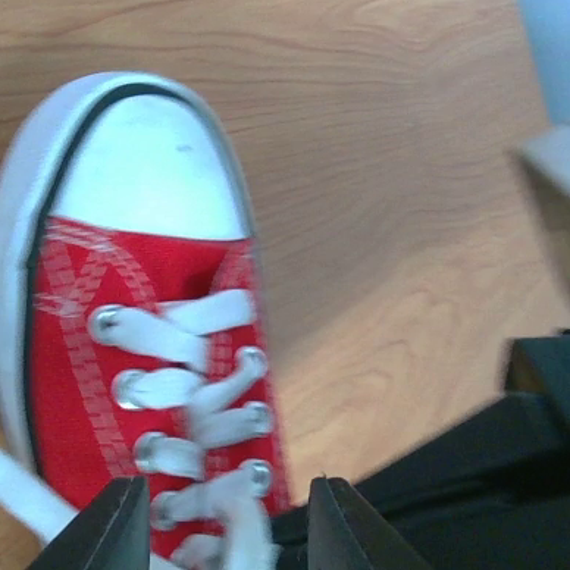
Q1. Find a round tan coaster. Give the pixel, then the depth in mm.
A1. can't see any round tan coaster

Q2. Relative to the claw's center line in the wrist camera, how far up or down is the shoe at pixel (93,354), in mm? Use signs: + is down.
A2. -4

